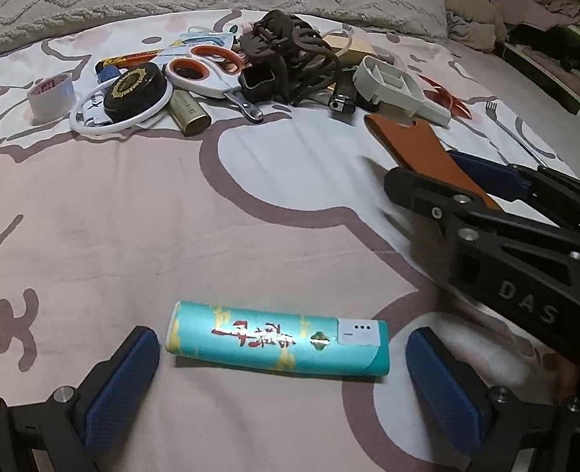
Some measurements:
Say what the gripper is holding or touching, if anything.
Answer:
nothing, as far as can be seen
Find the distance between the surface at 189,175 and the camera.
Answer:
Approximately 14.7 centimeters
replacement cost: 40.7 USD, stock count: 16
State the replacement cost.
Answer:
The replacement cost is 40.7 USD.
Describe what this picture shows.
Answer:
A robot gripper is open around a teal object on a patterned cloth, with scissors and a clutter of other small items farther back.
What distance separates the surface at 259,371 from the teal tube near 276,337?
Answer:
Approximately 1.3 centimeters
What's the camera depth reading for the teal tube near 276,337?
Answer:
Approximately 9.5 centimeters
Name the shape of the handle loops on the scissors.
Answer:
rounded loops
